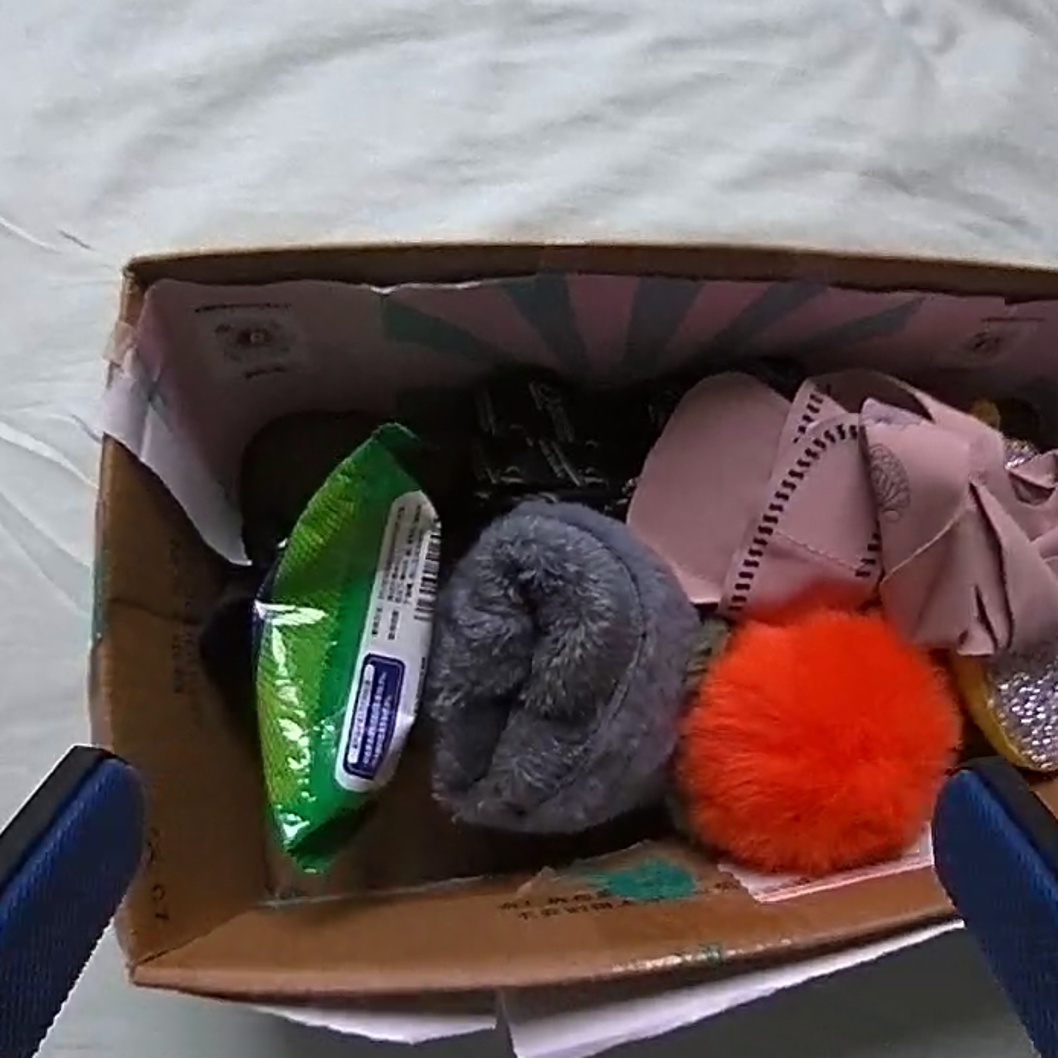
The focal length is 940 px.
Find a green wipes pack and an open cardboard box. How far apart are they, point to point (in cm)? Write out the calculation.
Green wipes pack: at (337, 674), depth ≈ 22.1 cm
Open cardboard box: at (177, 659), depth ≈ 22.7 cm
Difference across the image ≈ 4.4 cm
Depth difference = 22.7 - 22.1 = 0.6 cm
Distance = √(difference across the image² + depth difference²) = √(4.4² + 0.6²) = 4.4 cm
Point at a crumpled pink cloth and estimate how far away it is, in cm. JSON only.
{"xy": [863, 522], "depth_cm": 23.8}
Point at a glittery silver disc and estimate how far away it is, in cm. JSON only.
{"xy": [1046, 689], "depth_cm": 25.0}
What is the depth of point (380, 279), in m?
0.23
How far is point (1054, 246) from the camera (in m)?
0.36
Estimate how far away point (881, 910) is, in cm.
19.3
